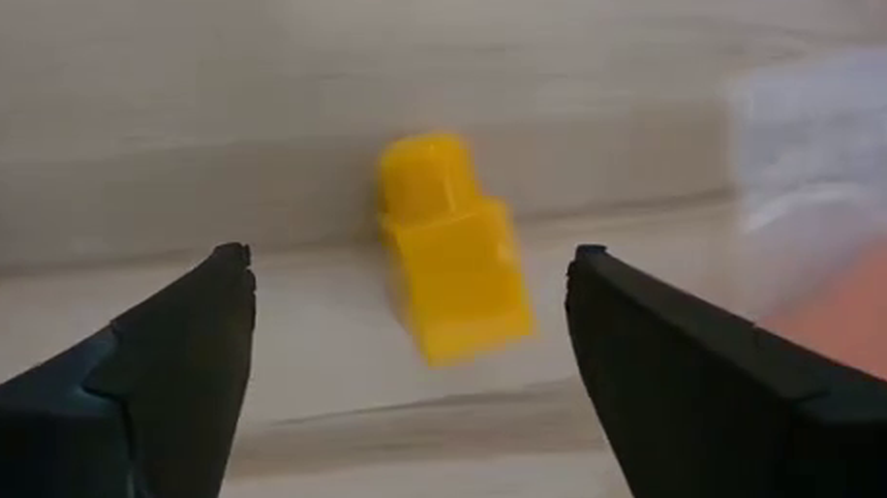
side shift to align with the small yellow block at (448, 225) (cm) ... right: 1.4
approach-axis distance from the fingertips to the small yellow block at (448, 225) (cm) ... 5.4
